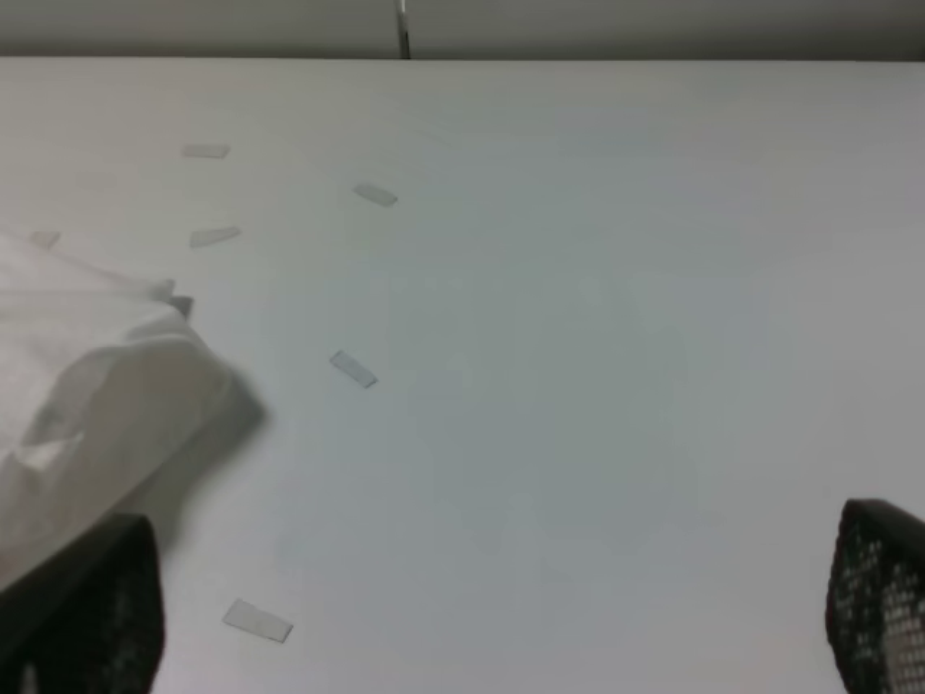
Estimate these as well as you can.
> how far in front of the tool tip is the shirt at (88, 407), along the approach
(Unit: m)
0.224 m
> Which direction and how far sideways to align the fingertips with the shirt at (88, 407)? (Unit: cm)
15.5 cm left
